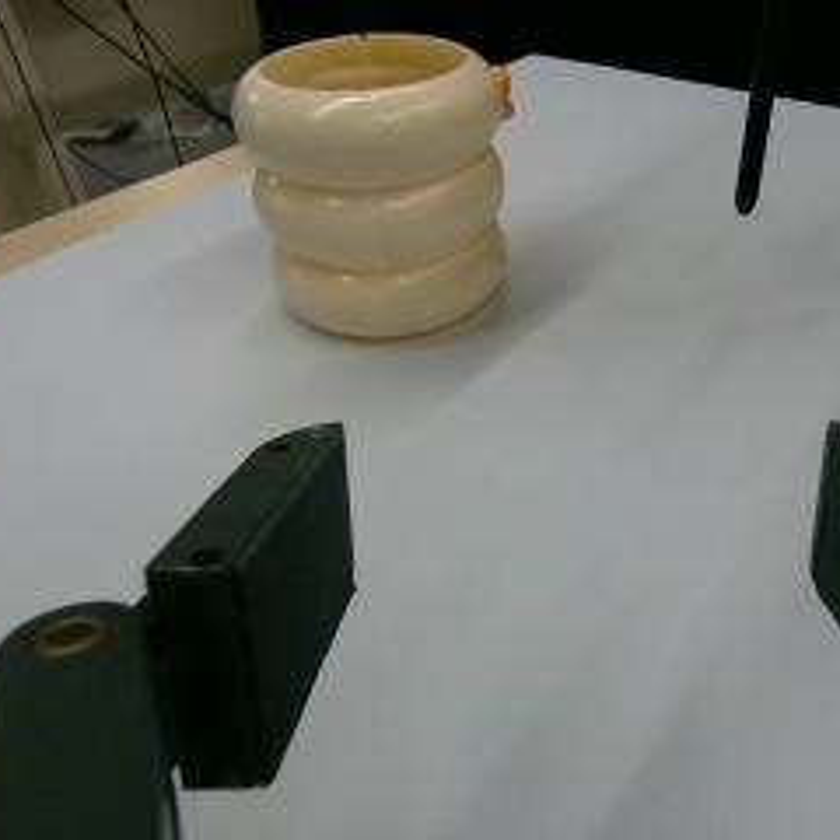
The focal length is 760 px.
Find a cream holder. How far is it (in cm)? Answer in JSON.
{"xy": [369, 113], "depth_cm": 25.8}
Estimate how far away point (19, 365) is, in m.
0.311
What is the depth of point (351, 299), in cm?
30.0
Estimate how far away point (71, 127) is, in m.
1.354
